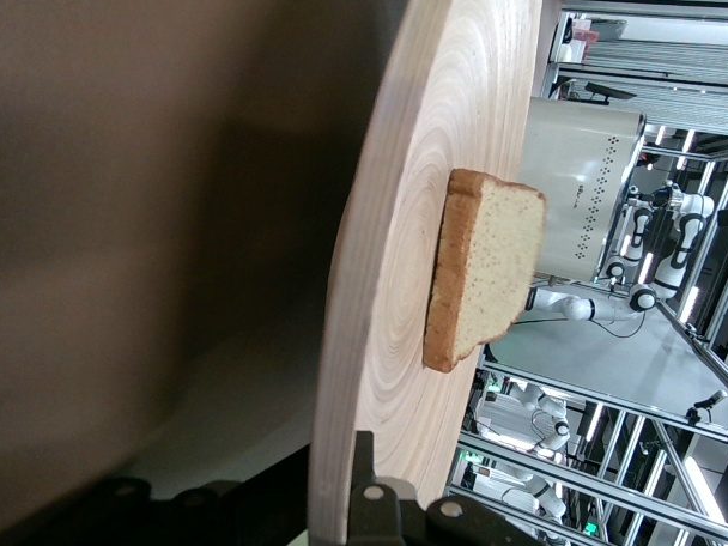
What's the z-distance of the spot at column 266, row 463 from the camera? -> around 0.191 meters
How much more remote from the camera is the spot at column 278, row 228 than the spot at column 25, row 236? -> around 0.075 meters
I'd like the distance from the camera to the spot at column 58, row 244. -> around 0.087 meters
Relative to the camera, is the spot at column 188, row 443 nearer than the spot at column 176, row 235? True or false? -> false
